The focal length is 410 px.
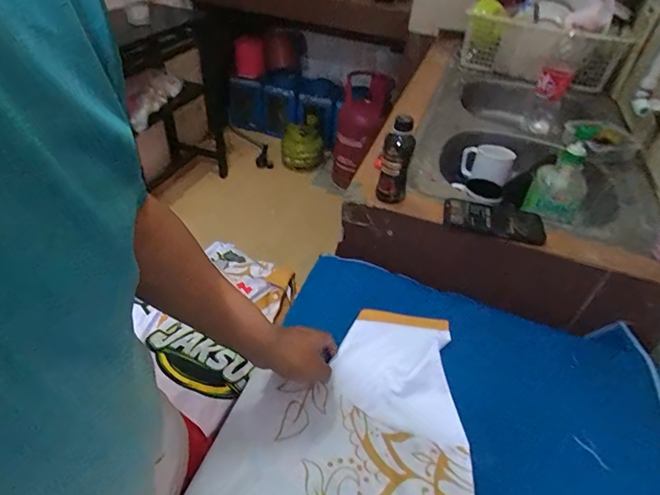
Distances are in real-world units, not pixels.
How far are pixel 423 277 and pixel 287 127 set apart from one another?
84.87 inches

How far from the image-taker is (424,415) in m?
0.579

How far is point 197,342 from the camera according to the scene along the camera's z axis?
912 mm

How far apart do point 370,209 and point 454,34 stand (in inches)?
48.12

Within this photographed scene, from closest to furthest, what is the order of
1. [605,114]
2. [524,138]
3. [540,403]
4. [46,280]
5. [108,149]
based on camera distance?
[46,280], [108,149], [540,403], [524,138], [605,114]

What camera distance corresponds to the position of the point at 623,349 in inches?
26.73

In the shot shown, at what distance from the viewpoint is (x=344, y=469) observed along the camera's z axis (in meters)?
0.518

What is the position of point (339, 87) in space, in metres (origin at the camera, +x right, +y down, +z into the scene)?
(0.062, -1.026, 2.646)

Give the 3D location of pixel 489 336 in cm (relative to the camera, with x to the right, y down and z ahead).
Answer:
(27.5, 15.4, 71.1)

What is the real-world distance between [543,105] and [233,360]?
114.7cm

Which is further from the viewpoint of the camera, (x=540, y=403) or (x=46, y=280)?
(x=540, y=403)

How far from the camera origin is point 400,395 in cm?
59.5

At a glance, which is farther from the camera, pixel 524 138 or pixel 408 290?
pixel 524 138

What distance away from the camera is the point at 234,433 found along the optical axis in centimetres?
51.8

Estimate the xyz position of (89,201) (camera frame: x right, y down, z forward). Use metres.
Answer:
(-0.124, -0.024, 0.212)

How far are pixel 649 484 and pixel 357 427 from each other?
375 mm

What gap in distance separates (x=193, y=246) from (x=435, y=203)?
17.91 inches

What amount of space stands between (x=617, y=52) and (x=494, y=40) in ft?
1.280

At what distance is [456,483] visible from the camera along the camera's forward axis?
1.693ft

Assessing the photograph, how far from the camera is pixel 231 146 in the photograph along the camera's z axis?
2819 mm

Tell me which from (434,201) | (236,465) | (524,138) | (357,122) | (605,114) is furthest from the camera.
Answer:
(357,122)

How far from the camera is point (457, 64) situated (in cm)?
150.1

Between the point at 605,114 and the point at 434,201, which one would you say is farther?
the point at 605,114
